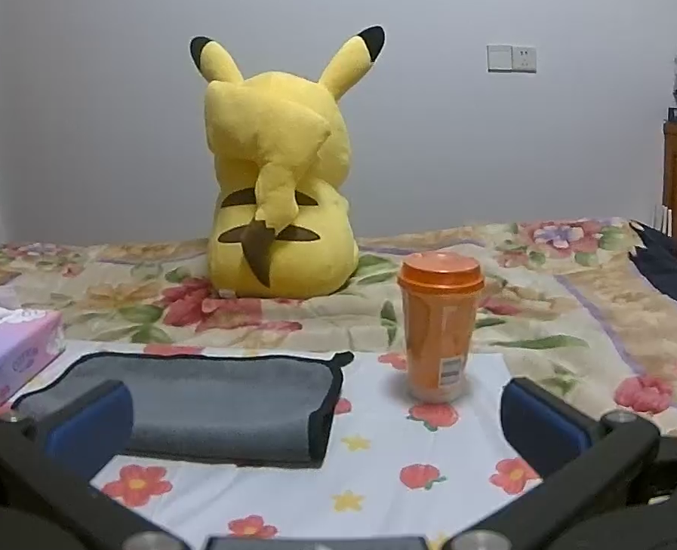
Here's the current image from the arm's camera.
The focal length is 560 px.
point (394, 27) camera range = 170 centimeters.
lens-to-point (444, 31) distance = 169 centimeters.
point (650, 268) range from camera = 90 centimeters.
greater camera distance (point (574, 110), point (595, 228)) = Point (574, 110).
